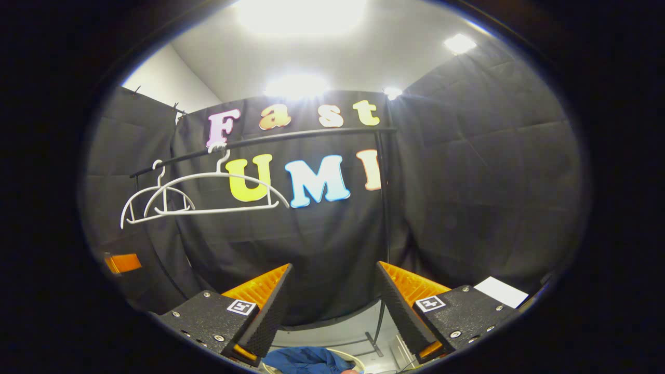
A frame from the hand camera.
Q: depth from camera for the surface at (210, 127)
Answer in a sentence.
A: The camera is separated from the surface at (210, 127) by 88.3 cm.
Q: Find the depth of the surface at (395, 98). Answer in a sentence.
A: The z-distance from the camera to the surface at (395, 98) is 109.6 cm.
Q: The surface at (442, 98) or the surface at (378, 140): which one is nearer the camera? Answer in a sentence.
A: When the surface at (442, 98) and the surface at (378, 140) are compared by distance to the camera, the closer is the surface at (378, 140).
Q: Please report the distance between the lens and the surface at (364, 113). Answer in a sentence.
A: Along the camera's viewing axis, the surface at (364, 113) is 109.5 cm out.
